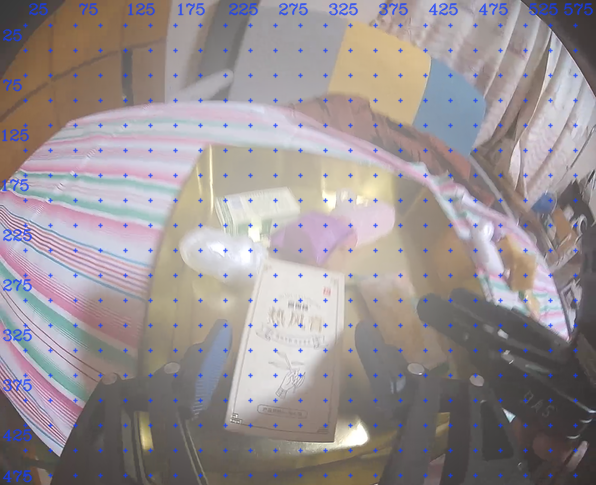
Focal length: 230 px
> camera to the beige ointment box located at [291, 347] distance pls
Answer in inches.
4.1 inches
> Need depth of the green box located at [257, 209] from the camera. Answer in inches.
7.2 inches
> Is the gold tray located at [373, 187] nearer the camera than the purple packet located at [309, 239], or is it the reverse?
the purple packet
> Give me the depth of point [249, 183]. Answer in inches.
9.3 inches
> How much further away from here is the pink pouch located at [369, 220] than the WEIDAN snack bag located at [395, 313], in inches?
1.7 inches
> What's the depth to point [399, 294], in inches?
6.9 inches
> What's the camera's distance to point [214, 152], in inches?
7.9 inches
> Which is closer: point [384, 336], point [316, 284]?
point [316, 284]
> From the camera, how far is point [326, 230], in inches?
7.0 inches
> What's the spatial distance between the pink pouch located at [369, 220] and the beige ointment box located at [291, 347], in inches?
5.8 inches
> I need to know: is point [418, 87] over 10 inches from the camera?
yes
